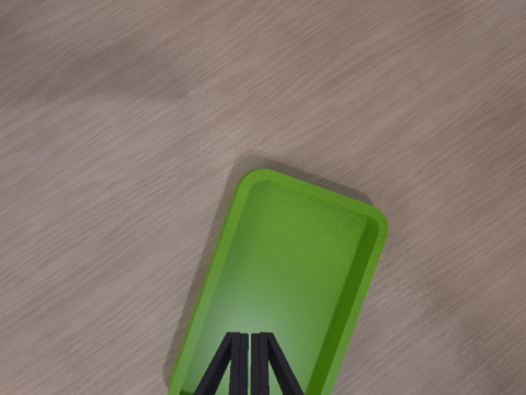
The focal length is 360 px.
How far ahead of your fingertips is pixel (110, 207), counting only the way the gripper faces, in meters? 0.103 m or so.
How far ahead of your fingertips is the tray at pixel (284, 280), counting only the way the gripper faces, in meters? 0.096 m or so.
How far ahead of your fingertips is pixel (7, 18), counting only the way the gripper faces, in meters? 0.137 m or so.
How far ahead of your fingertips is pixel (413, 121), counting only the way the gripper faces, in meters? 0.150 m or so.
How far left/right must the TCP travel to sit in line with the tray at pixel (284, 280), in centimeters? Best guess: 1.9 cm to the right.
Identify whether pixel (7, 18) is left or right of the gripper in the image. Going by the photo, left.
